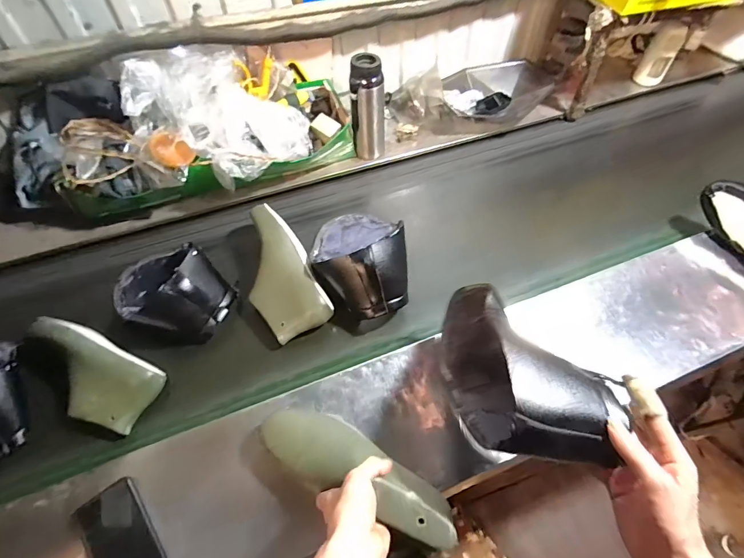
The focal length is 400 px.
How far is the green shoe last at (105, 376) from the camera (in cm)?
66.2
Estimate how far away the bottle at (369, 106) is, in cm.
91.6
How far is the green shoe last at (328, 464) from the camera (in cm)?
52.3
